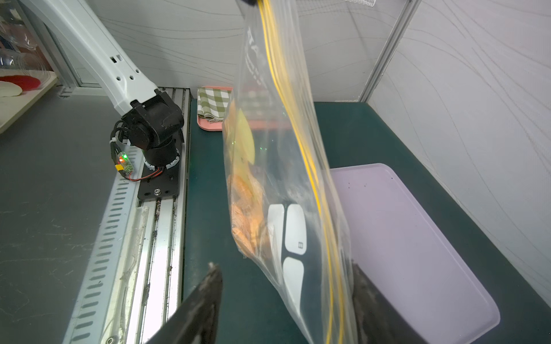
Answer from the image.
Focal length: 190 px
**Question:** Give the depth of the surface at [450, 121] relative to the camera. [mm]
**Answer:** 587

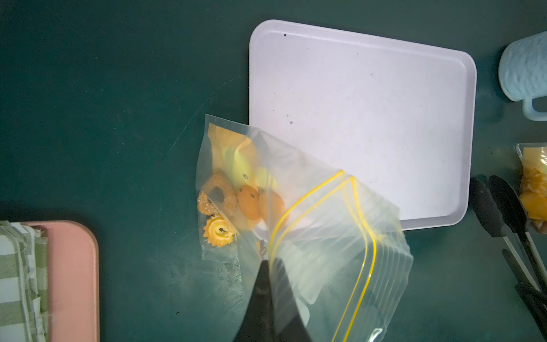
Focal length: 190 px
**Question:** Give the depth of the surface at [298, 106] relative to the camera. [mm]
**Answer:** 263

